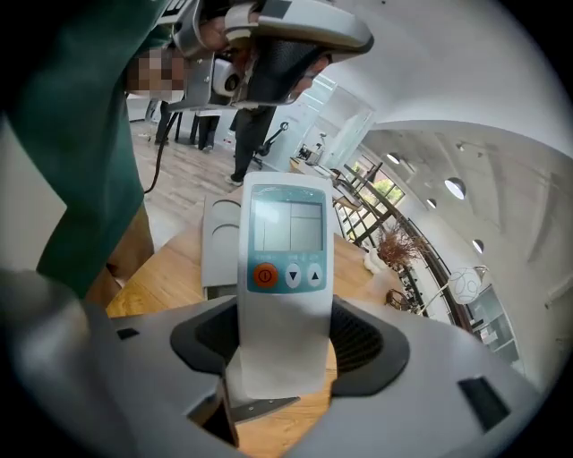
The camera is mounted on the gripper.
dist the white remote control at [287, 259] to the flat grey container at [220, 239]? (Unit: cm) No need to be exact. Number only. -> 21
How much distance separates the camera from the white remote control at [287, 259]? (Unit: cm) No need to be exact. Number only. -> 9
Can you tell if the flat grey container at [220, 239] is more than 30 centimetres away from the camera? -> No
please estimate depth for the spot at [318, 280]
(Unit: cm) No need to be exact. Number only. -> 9
the depth at the spot at [285, 322]? (Unit: cm) No need to be exact. Number only. -> 8
Can you measure the spot at [316, 345] to the spot at [317, 261]? (Unit: cm) No need to be exact. Number only. -> 7
